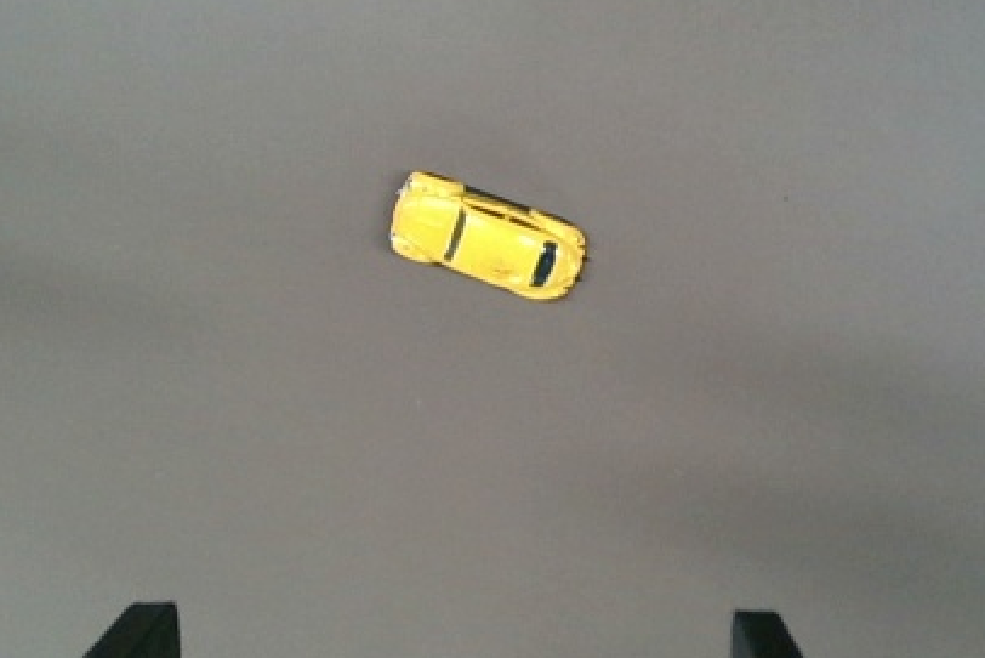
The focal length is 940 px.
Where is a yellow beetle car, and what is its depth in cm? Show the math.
Pixel: (522, 248)
Edges: (396, 207), (580, 269)
Span in pixels = sqrt((580 - 396)**2 + (269 - 207)**2) = 194 px
True span ~ 10.5 cm
Depth = focal length * true span / span in pixels = 940 * 10.5 / 194 = 50.9 cm
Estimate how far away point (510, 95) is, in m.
0.51
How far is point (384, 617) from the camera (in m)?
0.58
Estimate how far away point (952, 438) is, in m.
0.54
